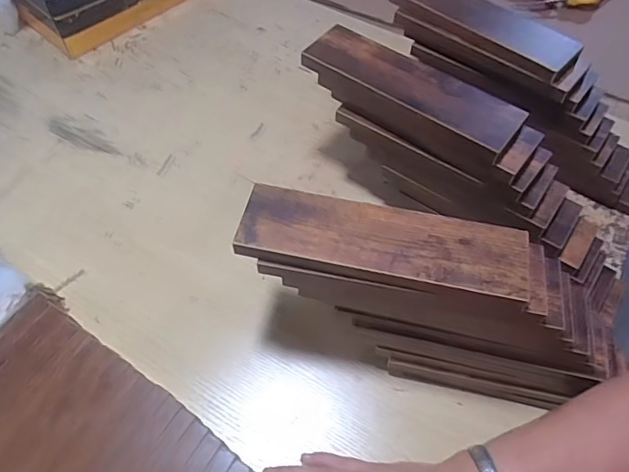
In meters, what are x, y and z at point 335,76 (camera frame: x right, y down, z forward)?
(0.021, -0.156, 0.476)

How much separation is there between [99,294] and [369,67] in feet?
1.205

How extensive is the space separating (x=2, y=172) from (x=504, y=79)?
2.040 ft

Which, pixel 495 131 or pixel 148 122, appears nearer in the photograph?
pixel 495 131

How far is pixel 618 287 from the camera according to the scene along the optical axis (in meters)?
0.508

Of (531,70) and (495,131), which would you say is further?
(531,70)

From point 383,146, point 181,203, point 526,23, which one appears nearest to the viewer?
point 383,146

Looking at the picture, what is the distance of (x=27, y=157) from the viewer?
2.081 feet

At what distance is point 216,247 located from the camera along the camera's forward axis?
545 millimetres

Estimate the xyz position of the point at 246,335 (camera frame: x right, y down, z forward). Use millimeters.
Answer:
(-69, 101, 495)

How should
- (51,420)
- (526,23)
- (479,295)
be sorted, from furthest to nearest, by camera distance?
(526,23), (51,420), (479,295)

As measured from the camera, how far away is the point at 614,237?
22.25 inches

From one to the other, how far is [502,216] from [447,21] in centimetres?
24.4

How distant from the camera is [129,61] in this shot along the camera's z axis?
73.9 centimetres

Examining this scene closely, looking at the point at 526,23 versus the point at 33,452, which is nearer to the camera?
the point at 33,452

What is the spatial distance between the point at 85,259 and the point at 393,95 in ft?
1.241

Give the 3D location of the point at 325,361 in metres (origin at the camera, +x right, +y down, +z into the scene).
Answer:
(0.012, 0.126, 0.487)

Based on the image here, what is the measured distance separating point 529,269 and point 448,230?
63mm

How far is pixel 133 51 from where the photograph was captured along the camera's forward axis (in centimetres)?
74.9

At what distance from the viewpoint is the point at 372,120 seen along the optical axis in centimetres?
48.7

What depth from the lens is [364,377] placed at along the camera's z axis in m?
0.478

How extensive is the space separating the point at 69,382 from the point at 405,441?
296 millimetres

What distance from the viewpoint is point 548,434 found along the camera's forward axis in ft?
1.192
